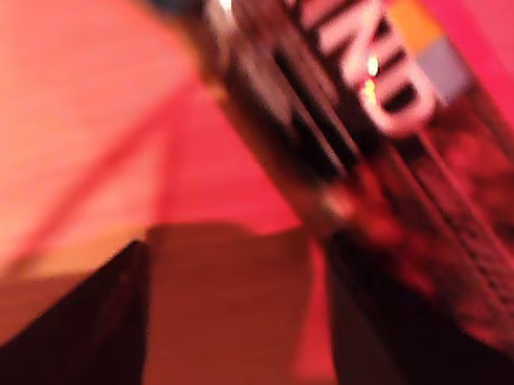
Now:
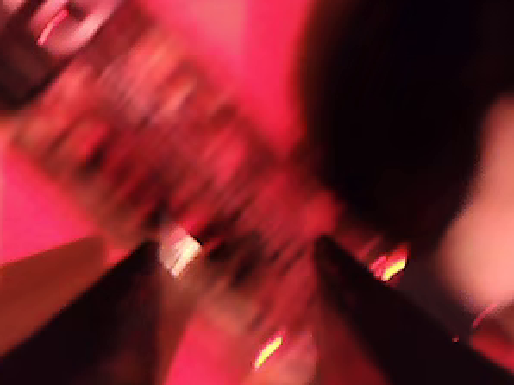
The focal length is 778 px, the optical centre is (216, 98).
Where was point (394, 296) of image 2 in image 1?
on the gripper
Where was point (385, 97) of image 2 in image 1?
out of view
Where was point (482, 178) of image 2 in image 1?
out of view
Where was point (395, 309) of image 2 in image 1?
on the gripper
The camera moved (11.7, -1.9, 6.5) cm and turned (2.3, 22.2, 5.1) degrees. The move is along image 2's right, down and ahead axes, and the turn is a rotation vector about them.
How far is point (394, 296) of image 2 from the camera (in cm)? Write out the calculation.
Match in image 1: it moves with the camera, so can't triangulate
Estimated depth ≈ 10.7 cm
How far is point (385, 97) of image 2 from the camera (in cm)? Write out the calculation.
Match in image 1: out of view, so can't triangulate
Estimated depth ≈ 16.1 cm
